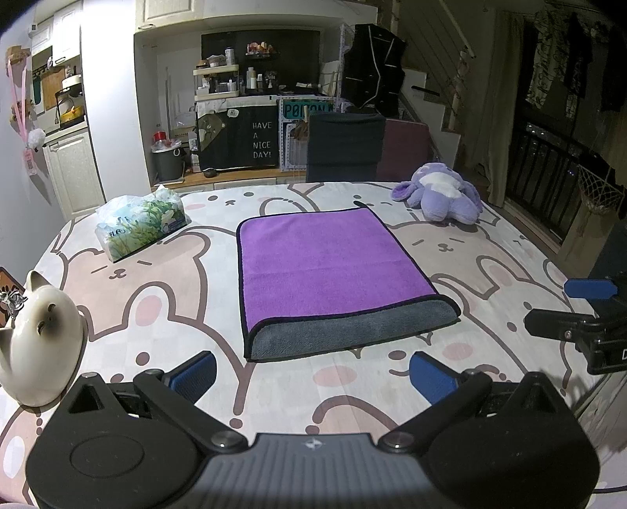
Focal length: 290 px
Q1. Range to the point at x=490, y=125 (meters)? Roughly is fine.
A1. 2.29 m or so.

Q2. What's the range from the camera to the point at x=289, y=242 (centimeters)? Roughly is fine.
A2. Somewhere near 50 cm.

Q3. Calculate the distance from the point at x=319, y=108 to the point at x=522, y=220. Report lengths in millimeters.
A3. That's roughly 2199 mm.

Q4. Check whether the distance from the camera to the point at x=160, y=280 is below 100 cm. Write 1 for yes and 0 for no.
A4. 1

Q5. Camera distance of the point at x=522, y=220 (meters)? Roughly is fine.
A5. About 2.32 m from the camera.

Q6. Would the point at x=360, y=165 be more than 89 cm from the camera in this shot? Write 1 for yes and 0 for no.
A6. 1

